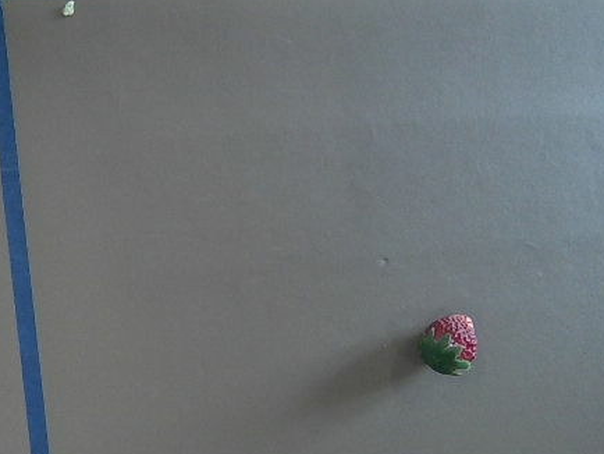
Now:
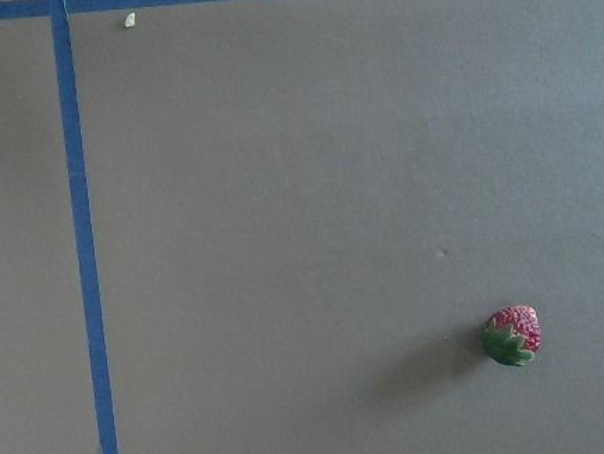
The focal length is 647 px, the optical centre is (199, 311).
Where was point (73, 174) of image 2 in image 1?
[5, 170]
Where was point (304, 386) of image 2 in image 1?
[244, 394]
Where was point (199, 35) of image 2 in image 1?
[142, 28]
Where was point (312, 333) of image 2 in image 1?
[253, 340]
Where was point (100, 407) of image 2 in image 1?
[32, 416]
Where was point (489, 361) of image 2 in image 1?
[427, 369]
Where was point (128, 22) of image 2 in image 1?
[67, 11]
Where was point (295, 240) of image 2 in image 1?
[238, 244]
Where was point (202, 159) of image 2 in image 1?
[143, 158]
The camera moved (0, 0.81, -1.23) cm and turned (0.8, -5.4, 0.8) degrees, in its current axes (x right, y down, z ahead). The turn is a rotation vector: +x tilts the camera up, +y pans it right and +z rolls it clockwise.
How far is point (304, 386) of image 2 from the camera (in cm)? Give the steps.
Match in image 1: (244, 394)
Lens distortion: small
Without the rotation = (244, 394) rotated by (-0.8, 5.4, -0.8) degrees = (307, 403)
Shift in y = 403 − 386 = 17 px
Pixels from centre = 403 − 311 = 92 px
Depth = (focal length × move down − pixels from centre × move ahead) / shift = (647 × 0.81 − 92 × (-1.23)) / 17 = (524.07 − (-113.16)) / 17 = 637.23 / 17 = 37.5 cm
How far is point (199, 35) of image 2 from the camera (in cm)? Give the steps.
Match in image 1: (142, 28)
Lens distortion: small
Without the rotation = (142, 28) rotated by (-0.8, 5.4, -0.8) degrees = (199, 40)
Shift in y = 40 − 35 = 5 px, too small to triangulate
Estimated depth ≈ 35.9 cm
